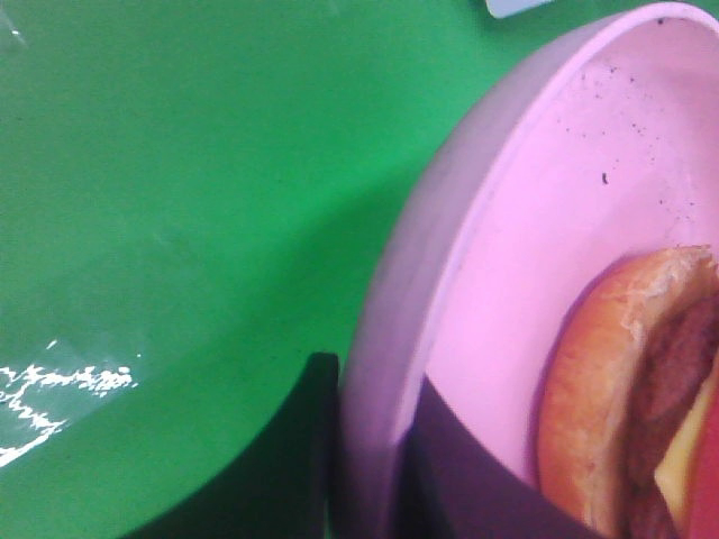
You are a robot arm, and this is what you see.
distance the burger at (629, 382) and the pink plate at (539, 226)
[centimeters] A rough figure will do. Leave out the unit.
5
What's the range from the camera to point (93, 72)? [centimeters] A rough figure will do. Leave out the unit.
23
Quick one: point (500, 125) nearer the lens than the pink plate at (539, 226)?
yep
Camera-to-burger at (629, 382) range? [centimeters] A rough figure will do. Leave out the unit.
15
